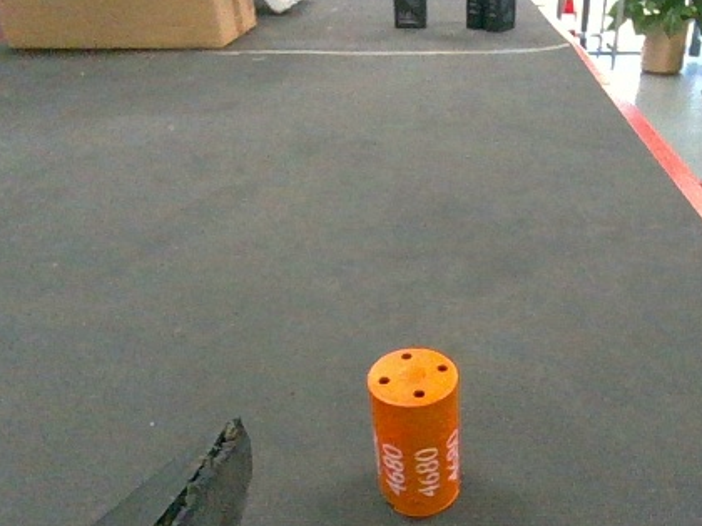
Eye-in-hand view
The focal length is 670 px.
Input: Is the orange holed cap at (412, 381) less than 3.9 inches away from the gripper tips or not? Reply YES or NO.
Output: NO
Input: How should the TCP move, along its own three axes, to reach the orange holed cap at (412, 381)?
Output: left 1.2 inches, down 4.3 inches, forward 7.3 inches
